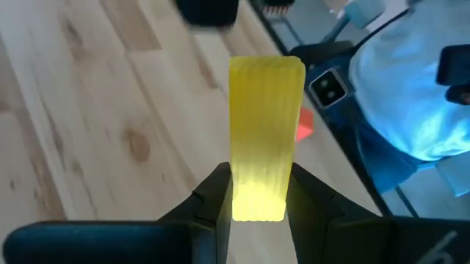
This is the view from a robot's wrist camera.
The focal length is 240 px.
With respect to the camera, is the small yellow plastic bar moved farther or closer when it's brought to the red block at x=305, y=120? farther
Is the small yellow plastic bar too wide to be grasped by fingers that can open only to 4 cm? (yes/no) no
